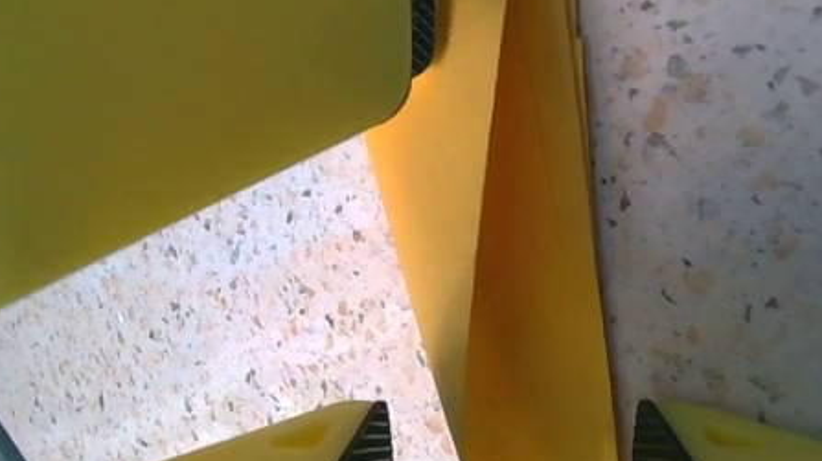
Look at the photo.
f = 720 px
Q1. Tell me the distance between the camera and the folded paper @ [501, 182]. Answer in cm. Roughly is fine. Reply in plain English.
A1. I'd say 10 cm.

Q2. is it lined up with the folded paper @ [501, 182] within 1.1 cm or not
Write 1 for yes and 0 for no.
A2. 0

